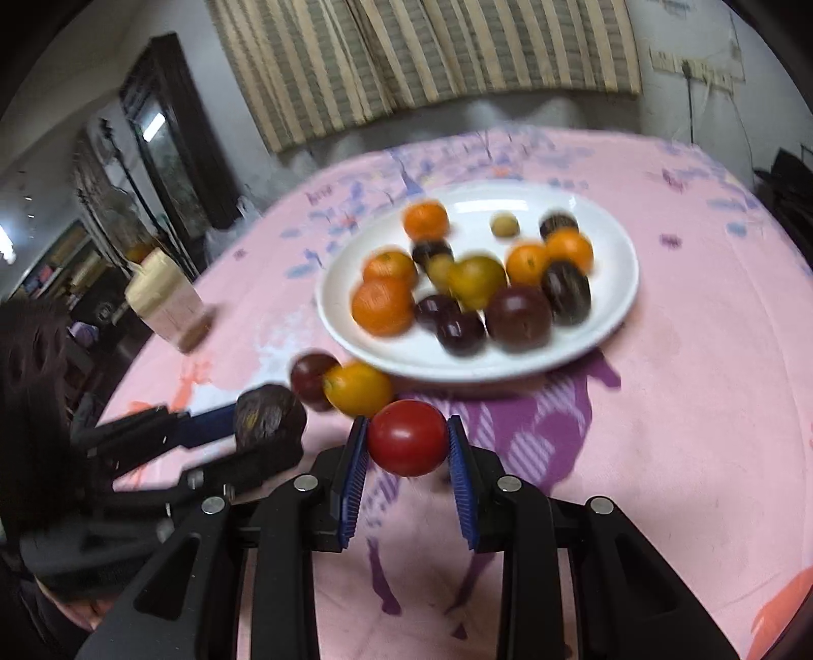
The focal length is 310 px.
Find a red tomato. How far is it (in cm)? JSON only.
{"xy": [408, 437], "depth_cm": 10.6}
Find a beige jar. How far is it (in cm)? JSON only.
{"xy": [164, 300], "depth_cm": 27.8}
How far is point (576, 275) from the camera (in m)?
0.171
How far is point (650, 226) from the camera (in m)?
0.230
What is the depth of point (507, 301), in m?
0.166
